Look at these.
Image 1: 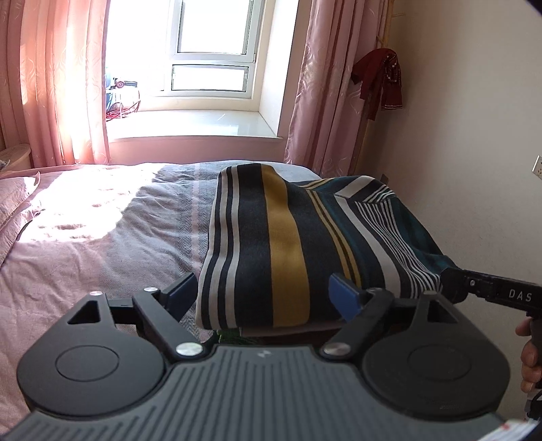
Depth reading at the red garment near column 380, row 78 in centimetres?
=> 122.6 cm
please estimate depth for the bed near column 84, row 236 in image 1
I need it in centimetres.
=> 64.8 cm
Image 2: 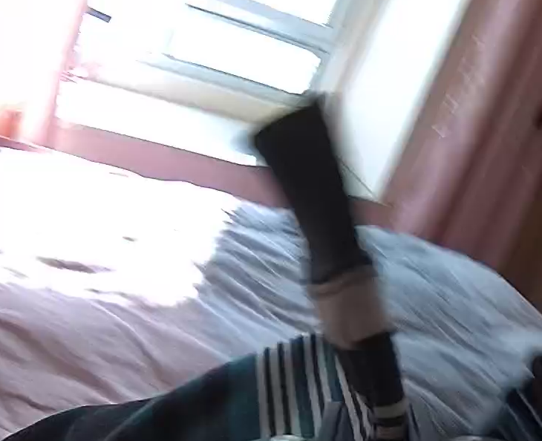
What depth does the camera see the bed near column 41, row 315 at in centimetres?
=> 61.6 cm
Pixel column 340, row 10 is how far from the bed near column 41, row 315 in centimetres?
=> 196.8 cm
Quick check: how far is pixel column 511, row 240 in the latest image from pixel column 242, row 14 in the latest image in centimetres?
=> 138.6 cm
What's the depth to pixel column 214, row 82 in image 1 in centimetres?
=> 174.9 cm
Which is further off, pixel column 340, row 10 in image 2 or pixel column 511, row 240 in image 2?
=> pixel column 340, row 10 in image 2
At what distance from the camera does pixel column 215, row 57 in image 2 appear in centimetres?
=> 221.8 cm
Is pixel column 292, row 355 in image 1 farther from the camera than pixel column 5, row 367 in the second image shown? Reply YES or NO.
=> NO
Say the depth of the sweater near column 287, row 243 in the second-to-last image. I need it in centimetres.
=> 24.8 cm
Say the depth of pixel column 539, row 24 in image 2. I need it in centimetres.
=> 168.7 cm
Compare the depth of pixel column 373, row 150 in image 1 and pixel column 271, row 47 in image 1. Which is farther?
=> pixel column 373, row 150 in image 1
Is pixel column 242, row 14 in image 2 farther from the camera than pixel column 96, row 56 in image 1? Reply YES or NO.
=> YES
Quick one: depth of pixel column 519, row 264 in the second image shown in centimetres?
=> 203.4 cm
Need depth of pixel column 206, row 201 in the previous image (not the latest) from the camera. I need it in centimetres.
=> 85.5 cm
